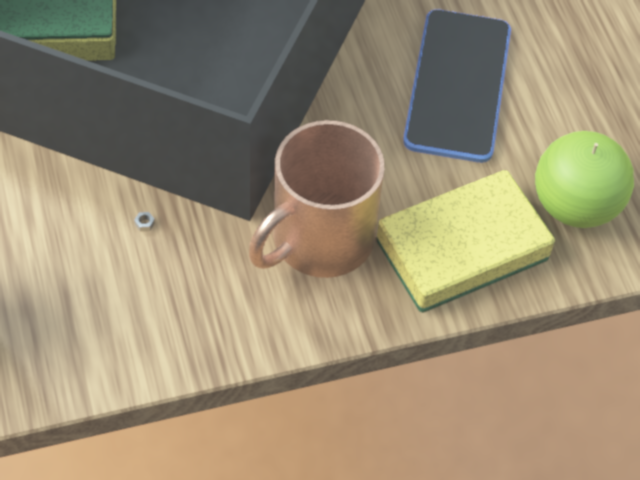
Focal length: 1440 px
**How far should the jaws open to grab the sponge at pixel column 464, row 240?**
~2.9 in

**How far should the jaws open to grab the mug at pixel column 324, row 179?**
~2.9 in

**How far should the jaws open to grab the phone at pixel column 458, row 86?**
~2.7 in

**Sanity check: how long is the mug at pixel column 324, row 179 really?**
~4.5 in

